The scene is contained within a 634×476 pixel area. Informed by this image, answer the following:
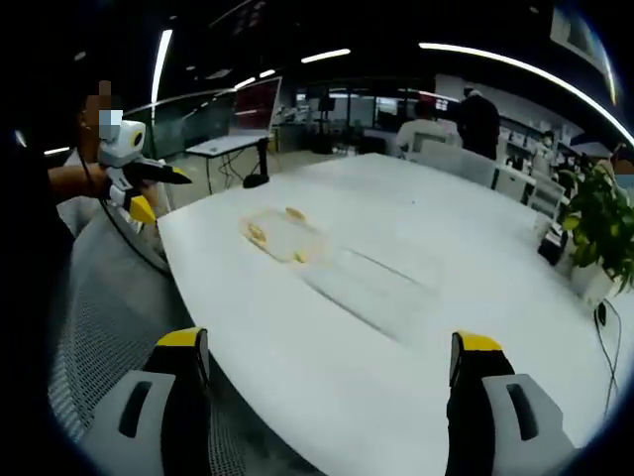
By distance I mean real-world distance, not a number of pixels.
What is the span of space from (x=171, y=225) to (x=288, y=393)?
49.9 cm

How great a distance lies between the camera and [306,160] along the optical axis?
3923 mm

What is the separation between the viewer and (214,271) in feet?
1.033

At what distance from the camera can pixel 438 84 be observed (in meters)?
3.380

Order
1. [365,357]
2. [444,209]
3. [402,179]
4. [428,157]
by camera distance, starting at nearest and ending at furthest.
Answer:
[365,357]
[444,209]
[402,179]
[428,157]

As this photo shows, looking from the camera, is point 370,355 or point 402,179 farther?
point 402,179

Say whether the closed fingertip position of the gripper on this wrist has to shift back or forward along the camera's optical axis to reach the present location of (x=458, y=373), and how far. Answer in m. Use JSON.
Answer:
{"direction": "back", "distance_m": 0.063}

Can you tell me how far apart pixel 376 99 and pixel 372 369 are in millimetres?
4916

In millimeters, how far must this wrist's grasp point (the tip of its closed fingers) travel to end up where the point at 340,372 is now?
104

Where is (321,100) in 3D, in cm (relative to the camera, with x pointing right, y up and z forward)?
(-9.2, 335.4, 420.6)

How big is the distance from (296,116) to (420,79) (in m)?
3.126

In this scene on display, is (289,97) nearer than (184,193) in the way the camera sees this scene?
No

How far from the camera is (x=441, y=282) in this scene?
0.977ft

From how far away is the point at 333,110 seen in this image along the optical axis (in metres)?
4.224

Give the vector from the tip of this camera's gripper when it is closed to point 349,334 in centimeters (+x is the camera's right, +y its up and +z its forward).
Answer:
(1.7, -5.5, 10.3)

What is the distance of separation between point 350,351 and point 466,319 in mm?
172

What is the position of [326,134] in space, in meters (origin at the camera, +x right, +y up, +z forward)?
(0.026, 2.540, 4.543)

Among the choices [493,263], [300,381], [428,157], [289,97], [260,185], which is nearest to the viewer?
[300,381]

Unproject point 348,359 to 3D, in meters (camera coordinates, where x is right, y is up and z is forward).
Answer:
(0.025, -0.130, 0.203)

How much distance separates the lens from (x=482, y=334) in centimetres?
20.7

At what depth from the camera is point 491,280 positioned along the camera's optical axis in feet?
0.960

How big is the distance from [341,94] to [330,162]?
4293mm

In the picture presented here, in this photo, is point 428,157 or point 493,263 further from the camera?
point 428,157

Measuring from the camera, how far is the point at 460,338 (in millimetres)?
83

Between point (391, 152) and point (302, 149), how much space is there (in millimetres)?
2140

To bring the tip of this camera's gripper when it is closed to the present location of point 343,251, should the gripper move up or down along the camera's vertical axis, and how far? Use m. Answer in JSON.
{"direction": "up", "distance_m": 0.038}

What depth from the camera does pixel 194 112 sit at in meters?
3.736
